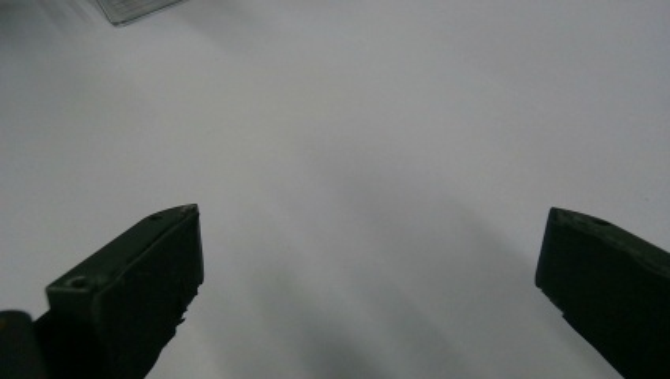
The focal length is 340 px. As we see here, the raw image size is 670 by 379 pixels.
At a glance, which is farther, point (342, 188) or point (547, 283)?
point (342, 188)

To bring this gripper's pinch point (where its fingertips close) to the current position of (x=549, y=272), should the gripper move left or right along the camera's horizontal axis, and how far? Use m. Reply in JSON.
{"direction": "right", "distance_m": 0.045}

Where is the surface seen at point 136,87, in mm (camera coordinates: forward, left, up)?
(228, 132, 69)

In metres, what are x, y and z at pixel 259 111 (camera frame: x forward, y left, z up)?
(0.206, 0.045, 0.048)

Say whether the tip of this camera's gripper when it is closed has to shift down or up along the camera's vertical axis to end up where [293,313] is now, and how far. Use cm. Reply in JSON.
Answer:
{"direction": "down", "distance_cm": 4.0}

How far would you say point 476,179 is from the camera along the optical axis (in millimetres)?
167

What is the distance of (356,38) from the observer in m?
0.244

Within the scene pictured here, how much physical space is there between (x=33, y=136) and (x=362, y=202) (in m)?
0.205

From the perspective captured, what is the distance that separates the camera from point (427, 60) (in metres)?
0.224

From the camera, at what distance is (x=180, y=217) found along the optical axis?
0.269 feet

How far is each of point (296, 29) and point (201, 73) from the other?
0.078 meters

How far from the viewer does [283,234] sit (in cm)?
15.6

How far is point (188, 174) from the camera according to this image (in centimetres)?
18.1

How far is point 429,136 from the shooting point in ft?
0.607

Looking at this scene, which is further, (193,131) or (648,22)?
(648,22)

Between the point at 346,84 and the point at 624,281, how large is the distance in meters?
0.178

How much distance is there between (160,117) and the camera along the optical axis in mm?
208

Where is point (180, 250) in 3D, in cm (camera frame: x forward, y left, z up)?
(7.9, 3.6, -1.4)

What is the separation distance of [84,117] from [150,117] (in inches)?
1.78

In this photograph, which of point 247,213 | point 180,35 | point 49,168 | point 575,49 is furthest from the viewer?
point 180,35

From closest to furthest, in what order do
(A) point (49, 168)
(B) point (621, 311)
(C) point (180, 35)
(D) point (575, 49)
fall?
(B) point (621, 311)
(A) point (49, 168)
(D) point (575, 49)
(C) point (180, 35)

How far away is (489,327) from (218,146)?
0.517 ft

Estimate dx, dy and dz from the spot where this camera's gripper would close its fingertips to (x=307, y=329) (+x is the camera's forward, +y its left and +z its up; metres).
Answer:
(0.019, 0.019, -0.045)

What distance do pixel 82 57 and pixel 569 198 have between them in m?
0.328

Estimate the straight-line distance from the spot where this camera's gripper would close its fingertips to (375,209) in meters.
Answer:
0.050

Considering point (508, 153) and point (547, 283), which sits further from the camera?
point (508, 153)

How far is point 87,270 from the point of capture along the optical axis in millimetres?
60
